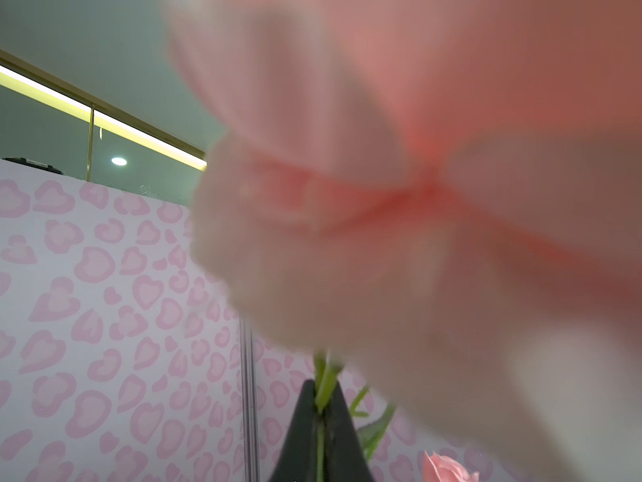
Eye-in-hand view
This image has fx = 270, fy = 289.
(1) The green stem seen at [325, 375] from the spot at pixel [399, 444], distance?
a) 1.130 meters b) 1.728 meters c) 0.739 meters
Solution: c
(2) between the spot at pixel [44, 354] and the green stem seen at [325, 375] which is further from camera
a) the green stem seen at [325, 375] b) the spot at pixel [44, 354]
Solution: b
(3) What depth does the camera see the spot at pixel [131, 219] at?
a) 2.010 meters b) 0.624 meters c) 0.922 meters d) 1.361 meters
Solution: b
(4) whats closer to the camera the spot at pixel [114, 201] or the spot at pixel [74, 282]
a) the spot at pixel [114, 201] b) the spot at pixel [74, 282]
Solution: b
